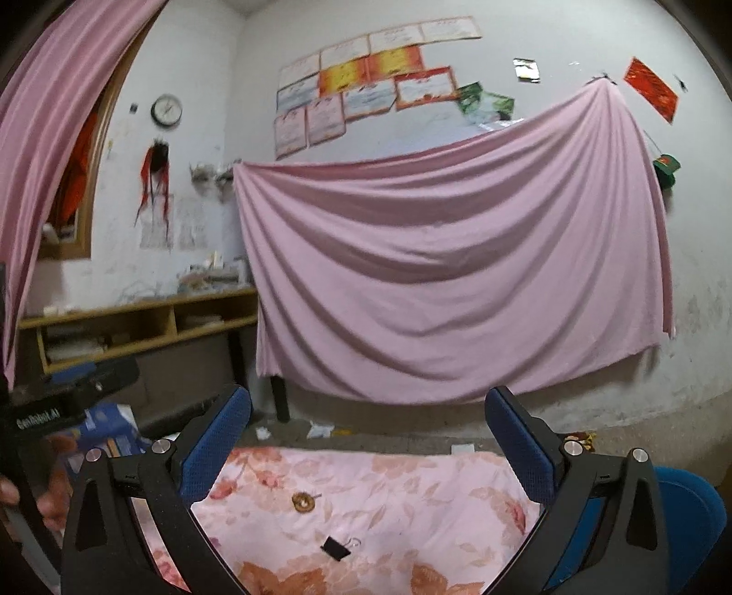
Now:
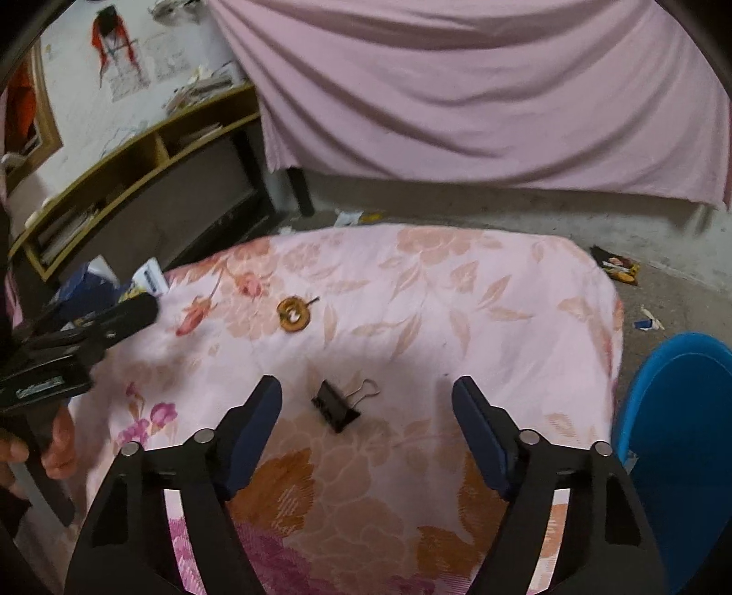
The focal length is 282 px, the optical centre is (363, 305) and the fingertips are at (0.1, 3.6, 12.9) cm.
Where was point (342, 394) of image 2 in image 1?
[339, 543]
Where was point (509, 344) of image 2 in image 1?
[436, 517]
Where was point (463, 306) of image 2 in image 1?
[411, 500]
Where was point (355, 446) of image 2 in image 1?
[349, 567]
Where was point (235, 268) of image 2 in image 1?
[255, 465]
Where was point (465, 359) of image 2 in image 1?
[411, 526]
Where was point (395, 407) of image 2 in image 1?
[371, 550]
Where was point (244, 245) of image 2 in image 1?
[259, 450]
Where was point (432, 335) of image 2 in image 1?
[392, 516]
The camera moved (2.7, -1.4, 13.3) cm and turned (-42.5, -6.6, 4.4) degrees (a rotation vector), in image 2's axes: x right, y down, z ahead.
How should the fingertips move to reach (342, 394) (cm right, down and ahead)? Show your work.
Match in image 1: (339, 543)
Lens distortion: too large to triangulate
Estimated depth ≈ 14.6 cm
Right of the camera ≈ -1.1 cm
Down from the camera ≈ 4.8 cm
From the fingertips = (right, down, depth) − fingertips = (-1.1, 4.8, 14.6) − (0.1, 3.6, 12.9) = (-1.2, 1.2, 1.7) cm
Would the fingertips close on that exact spot? maybe
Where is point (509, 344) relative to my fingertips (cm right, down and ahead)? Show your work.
Match in image 1: (436, 517)
Lens distortion: too large to triangulate
Estimated depth ≈ 13.0 cm
Right of the camera ≈ 7.6 cm
Down from the camera ≈ 2.0 cm
From the fingertips = (right, down, depth) − fingertips = (7.6, 2.0, 13.0) − (0.1, 3.6, 12.9) = (7.5, -1.6, 0.1) cm
Would the fingertips close on that exact spot? no
